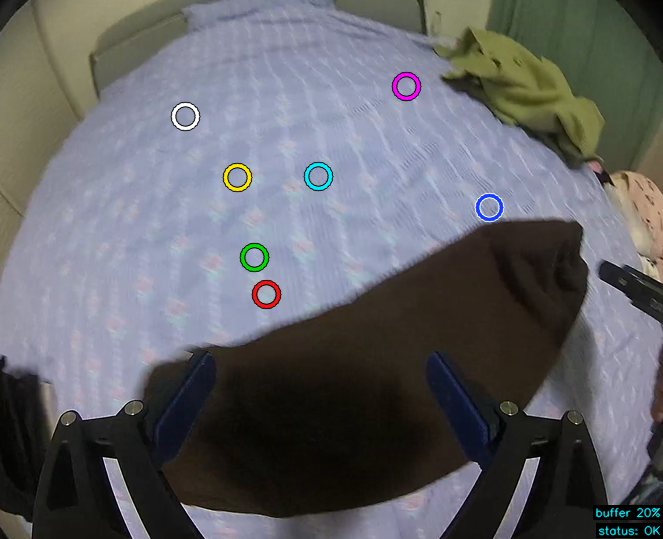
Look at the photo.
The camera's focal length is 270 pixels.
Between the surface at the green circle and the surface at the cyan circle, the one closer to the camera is the surface at the green circle.
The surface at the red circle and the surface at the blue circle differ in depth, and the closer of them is the surface at the red circle.
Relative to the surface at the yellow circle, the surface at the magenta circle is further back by 17.0 cm.
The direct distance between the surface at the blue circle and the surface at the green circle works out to 33.1 cm.
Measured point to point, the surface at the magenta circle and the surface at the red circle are 58.0 cm apart.
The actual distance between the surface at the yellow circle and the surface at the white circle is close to 29.6 cm.
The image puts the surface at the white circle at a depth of 45.6 cm.
